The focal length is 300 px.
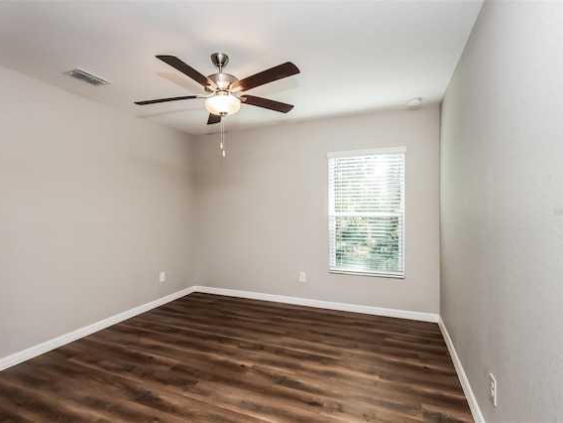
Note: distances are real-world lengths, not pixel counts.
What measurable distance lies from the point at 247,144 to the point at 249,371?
321cm

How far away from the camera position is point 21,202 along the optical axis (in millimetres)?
2694

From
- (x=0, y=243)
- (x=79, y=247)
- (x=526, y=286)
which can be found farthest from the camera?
(x=79, y=247)

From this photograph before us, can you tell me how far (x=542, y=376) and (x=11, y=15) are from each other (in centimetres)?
338

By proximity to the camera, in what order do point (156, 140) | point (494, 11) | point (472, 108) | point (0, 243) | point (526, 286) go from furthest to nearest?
1. point (156, 140)
2. point (0, 243)
3. point (472, 108)
4. point (494, 11)
5. point (526, 286)

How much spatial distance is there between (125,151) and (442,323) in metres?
4.30

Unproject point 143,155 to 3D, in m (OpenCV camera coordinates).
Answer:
(-1.87, -0.76, 4.02)

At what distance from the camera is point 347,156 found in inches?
161

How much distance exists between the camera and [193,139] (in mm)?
5000

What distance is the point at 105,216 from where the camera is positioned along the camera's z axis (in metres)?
3.51

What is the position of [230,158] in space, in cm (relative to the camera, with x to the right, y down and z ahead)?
(-82, -85, 480)

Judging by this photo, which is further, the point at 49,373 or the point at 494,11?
the point at 49,373

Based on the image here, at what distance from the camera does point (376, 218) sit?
13.2ft

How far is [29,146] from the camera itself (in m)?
2.75

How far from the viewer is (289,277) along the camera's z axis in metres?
4.43

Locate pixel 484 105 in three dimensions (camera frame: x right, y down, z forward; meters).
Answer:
(1.23, -0.64, 1.88)

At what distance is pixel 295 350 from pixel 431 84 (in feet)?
9.70

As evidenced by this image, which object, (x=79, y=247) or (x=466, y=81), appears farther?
(x=79, y=247)

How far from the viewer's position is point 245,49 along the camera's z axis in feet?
7.67

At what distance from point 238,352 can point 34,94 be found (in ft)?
10.3

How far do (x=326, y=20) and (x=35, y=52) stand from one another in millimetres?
2254

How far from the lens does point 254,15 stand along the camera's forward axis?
1.94m
